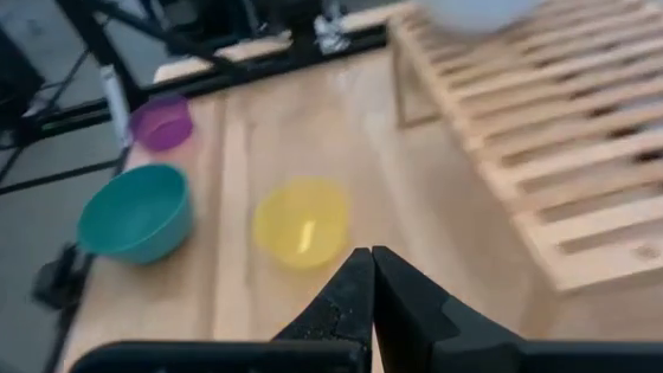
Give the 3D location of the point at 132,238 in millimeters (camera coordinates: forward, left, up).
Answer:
(509, 268, -70)

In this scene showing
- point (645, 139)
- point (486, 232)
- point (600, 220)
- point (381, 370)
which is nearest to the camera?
point (600, 220)

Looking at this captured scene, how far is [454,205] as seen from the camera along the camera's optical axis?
0.459 metres

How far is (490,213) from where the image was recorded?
0.442m

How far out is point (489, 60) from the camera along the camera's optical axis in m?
0.355

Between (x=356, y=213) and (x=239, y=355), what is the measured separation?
44.8cm

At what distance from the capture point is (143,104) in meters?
0.693

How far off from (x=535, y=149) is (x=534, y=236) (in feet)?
0.251

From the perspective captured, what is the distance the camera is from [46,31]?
3010 millimetres

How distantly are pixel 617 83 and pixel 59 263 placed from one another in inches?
24.02

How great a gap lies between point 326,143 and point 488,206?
0.249m

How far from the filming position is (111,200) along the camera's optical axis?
523mm

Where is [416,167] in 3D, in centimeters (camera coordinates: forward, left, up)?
(51.3, -11.3, 2.5)

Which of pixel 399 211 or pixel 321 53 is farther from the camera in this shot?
pixel 321 53

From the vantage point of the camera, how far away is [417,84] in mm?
634

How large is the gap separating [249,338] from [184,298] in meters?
0.104

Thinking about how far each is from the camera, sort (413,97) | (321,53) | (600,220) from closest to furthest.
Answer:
(600,220) → (413,97) → (321,53)

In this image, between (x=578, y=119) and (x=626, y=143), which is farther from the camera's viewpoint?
(x=578, y=119)

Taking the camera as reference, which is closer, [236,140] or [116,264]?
[116,264]

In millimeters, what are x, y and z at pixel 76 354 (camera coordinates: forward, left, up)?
(425, 289, -191)

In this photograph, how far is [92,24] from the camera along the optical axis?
64.9 centimetres

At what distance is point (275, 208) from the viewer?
485mm

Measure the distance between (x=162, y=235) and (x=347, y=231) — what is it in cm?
21.8
